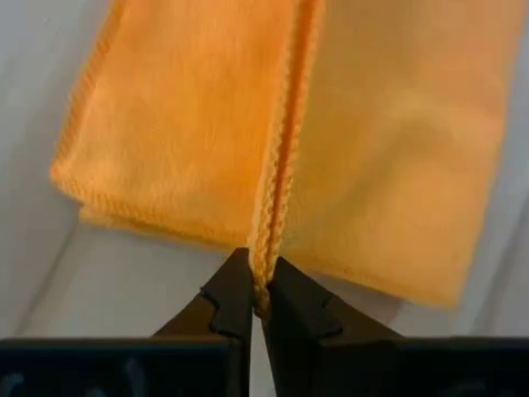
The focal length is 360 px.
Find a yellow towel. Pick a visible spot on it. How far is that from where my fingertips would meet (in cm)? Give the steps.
Where the fingertips would meet: pixel (255, 264), depth ≈ 11.0 cm
Yellow towel: pixel (217, 76), depth ≈ 13.1 cm
Forward = object depth - fingertip depth = 13.1 - 11.0 = 2.1 cm
Right of the fingertips ≈ -1.2 cm
Down from the fingertips ≈ -6.5 cm
Straight-line distance = √(forward² + right² + down²) = √(2.1² + (-1.2)² + (-6.5)²) = 6.9 cm
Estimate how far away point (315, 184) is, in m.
0.137
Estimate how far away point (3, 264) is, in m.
0.124
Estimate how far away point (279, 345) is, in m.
0.078
